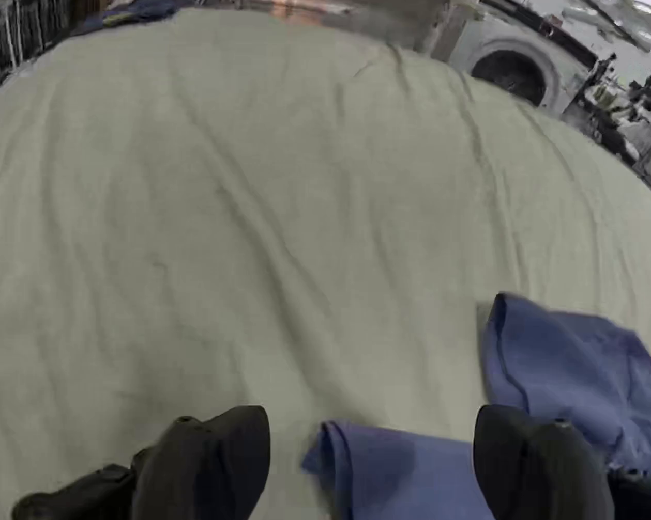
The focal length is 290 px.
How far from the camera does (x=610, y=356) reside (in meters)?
0.177

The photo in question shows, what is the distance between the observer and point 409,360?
0.165 meters

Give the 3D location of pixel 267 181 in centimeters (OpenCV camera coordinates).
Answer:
(-4.5, -5.9, 21.7)

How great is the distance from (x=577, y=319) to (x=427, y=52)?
3.956 ft

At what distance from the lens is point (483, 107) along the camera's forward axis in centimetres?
41.2

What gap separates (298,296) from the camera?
0.174m

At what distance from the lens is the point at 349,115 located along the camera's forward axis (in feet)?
0.966

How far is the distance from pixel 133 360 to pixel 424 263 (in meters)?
0.198

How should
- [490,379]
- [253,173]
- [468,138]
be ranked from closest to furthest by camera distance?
[490,379] < [253,173] < [468,138]

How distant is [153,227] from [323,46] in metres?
0.432

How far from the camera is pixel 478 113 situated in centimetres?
38.7

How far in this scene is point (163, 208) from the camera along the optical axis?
0.614 feet

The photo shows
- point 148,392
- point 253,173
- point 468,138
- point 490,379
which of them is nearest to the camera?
point 148,392

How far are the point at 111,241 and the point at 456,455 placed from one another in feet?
0.824

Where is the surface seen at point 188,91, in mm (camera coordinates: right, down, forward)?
(-153, -182, 269)

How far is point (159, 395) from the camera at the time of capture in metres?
0.130

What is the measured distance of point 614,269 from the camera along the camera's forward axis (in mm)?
258

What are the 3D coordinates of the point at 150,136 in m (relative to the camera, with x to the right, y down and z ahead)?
(-0.159, -0.110, 0.222)

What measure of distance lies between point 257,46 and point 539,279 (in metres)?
0.488

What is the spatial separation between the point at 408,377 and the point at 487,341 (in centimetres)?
6.6

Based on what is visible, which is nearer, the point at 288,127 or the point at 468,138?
the point at 288,127

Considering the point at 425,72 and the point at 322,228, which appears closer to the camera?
the point at 322,228

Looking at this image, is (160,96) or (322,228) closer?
(322,228)
